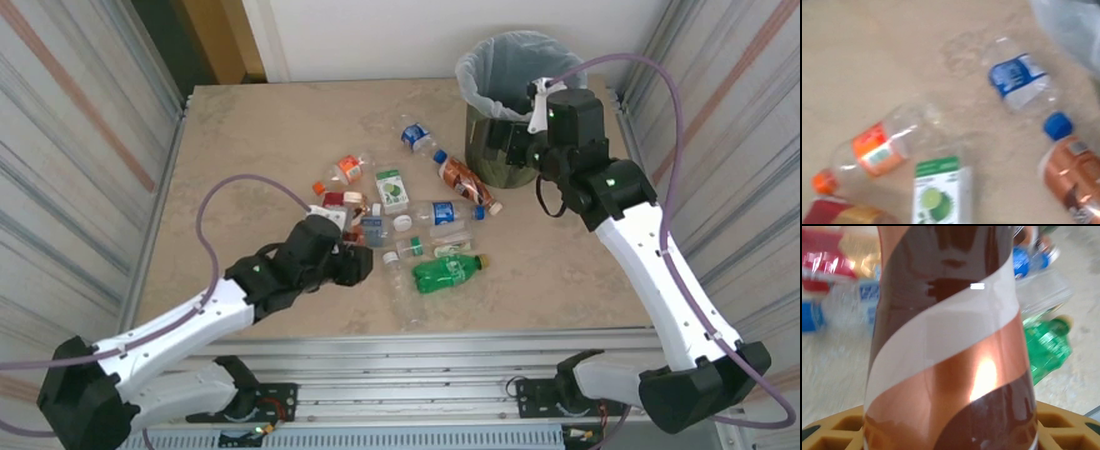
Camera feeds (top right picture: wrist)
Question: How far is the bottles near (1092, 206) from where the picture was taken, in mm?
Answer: The bottles near (1092, 206) sits about 360 millimetres away.

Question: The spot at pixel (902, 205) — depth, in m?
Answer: Around 0.510 metres.

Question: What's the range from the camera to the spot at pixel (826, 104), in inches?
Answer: I'd estimate 26.0 inches.

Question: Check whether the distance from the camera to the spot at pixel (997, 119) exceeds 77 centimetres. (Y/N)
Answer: N

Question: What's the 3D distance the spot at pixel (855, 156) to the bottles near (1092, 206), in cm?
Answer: 28.0 centimetres

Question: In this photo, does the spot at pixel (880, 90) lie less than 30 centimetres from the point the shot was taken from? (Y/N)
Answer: N

